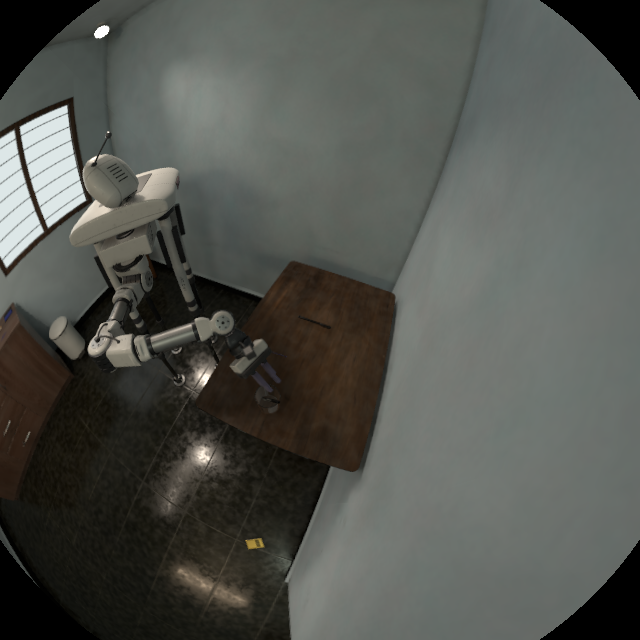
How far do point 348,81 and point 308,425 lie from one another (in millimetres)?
1462

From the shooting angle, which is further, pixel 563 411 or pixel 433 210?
pixel 433 210

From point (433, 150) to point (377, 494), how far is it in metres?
1.335

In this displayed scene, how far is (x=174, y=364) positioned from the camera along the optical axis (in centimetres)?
153.3

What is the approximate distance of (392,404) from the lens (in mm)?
678

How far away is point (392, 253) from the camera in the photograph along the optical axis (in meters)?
1.303

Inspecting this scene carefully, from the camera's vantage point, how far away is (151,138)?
3.489ft

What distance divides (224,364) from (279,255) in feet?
3.262

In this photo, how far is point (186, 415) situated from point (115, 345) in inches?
44.59

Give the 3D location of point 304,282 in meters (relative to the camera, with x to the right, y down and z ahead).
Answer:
(-0.078, -0.189, 1.165)

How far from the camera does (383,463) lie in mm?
527

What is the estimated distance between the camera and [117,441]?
3.453 ft

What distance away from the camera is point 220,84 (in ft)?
2.470

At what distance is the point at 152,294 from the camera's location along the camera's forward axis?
6.324ft

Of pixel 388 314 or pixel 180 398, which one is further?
pixel 180 398

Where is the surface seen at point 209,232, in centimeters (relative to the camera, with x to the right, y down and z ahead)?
(-87.7, -69.5, 162.7)

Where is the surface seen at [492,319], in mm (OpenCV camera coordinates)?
(277, -1, 305)

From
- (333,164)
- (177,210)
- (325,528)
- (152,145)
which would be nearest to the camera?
(325,528)

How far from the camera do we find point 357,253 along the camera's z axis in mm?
1386

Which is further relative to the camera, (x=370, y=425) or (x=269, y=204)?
(x=269, y=204)

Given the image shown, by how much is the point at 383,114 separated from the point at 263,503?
214.6 cm

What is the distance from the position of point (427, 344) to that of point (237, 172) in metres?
1.411

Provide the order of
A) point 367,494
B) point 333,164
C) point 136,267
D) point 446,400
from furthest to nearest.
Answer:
point 333,164 > point 136,267 > point 367,494 > point 446,400
